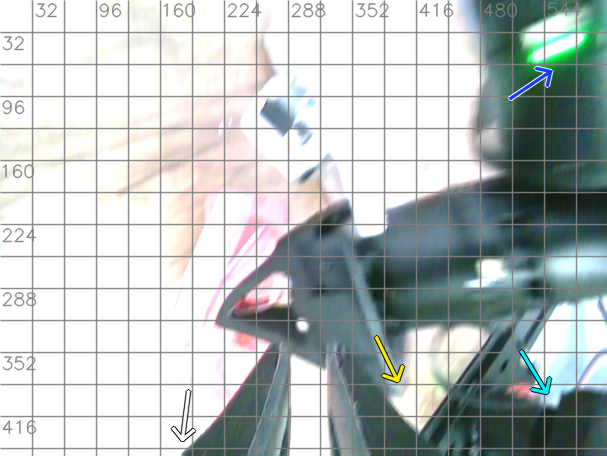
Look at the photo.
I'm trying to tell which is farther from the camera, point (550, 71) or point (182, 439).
point (182, 439)
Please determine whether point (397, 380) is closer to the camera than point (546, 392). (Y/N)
Y
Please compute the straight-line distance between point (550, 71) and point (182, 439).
roughly 25.8 cm
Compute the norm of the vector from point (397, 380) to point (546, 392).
roughly 42.4 cm
